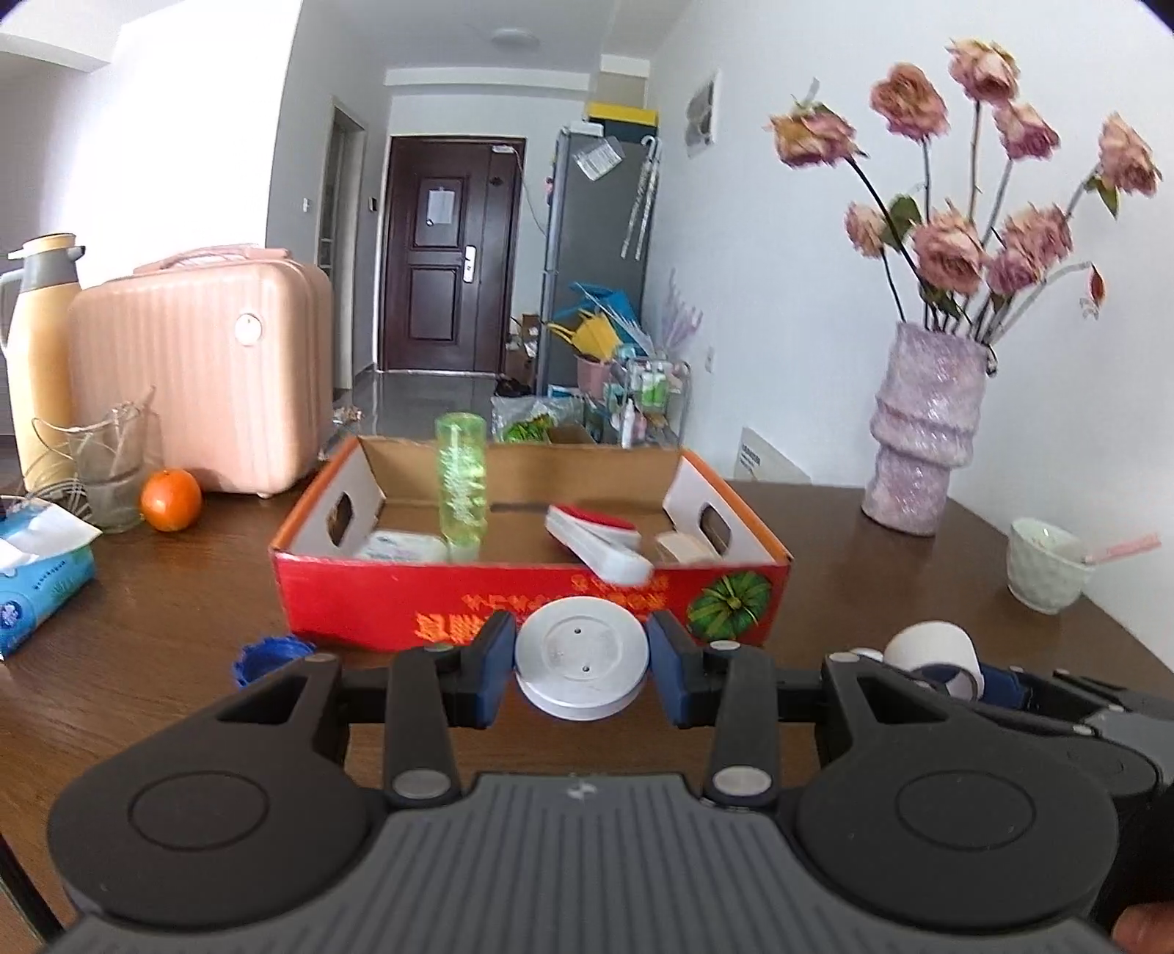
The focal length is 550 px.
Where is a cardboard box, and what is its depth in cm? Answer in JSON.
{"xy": [376, 481], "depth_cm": 50.1}
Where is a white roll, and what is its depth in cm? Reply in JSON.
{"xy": [927, 643], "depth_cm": 17.7}
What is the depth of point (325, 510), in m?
0.37
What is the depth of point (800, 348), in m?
1.27
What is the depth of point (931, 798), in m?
0.05
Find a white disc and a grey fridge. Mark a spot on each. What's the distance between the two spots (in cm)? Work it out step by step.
White disc: at (580, 654), depth ≈ 13.6 cm
Grey fridge: at (588, 213), depth ≈ 272.8 cm
Gap across the image ≈ 153.9 cm
Depth gap = 272.8 - 13.6 = 259.2 cm
Straight-line distance = √(gap across the image² + depth gap²) = √(153.9² + 259.2²) = 301.4 cm
